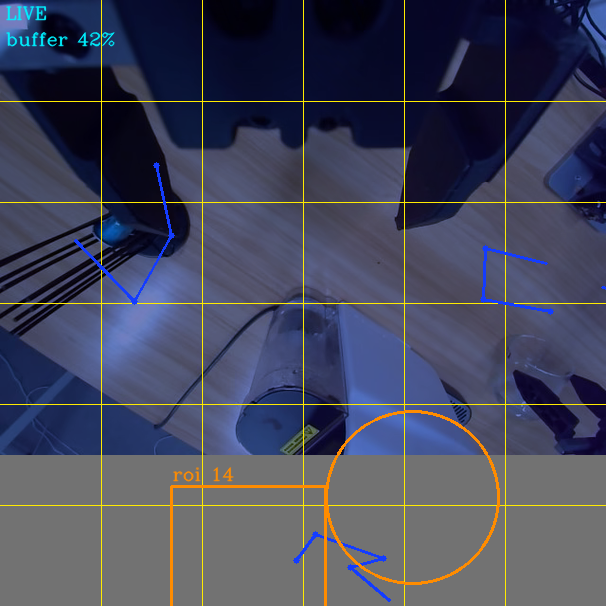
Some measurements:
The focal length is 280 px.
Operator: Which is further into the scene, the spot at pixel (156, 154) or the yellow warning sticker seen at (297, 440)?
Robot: the yellow warning sticker seen at (297, 440)
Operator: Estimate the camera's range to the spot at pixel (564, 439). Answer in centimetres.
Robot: 25.5 centimeters
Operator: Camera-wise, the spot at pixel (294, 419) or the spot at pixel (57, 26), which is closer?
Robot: the spot at pixel (57, 26)
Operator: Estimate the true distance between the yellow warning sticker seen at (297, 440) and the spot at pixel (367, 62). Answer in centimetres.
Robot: 30.8 centimeters
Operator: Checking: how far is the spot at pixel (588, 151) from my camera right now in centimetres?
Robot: 29.9 centimeters
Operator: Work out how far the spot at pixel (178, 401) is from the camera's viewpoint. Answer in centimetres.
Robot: 47.9 centimeters
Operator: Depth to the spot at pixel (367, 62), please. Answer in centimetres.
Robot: 4.4 centimeters
